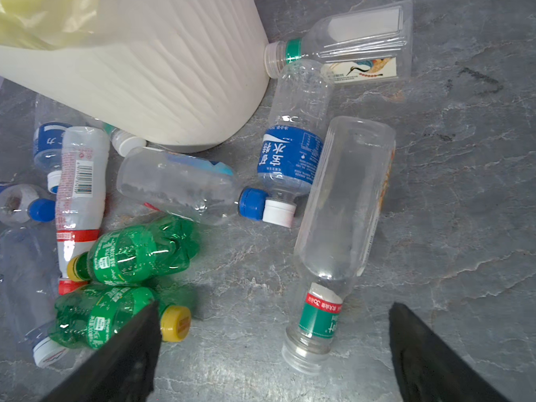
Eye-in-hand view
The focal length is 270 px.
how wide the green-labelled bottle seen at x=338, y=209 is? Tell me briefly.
About 5.9 centimetres across.
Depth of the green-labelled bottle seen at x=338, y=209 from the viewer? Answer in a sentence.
The green-labelled bottle seen at x=338, y=209 sits about 22.5 centimetres away.
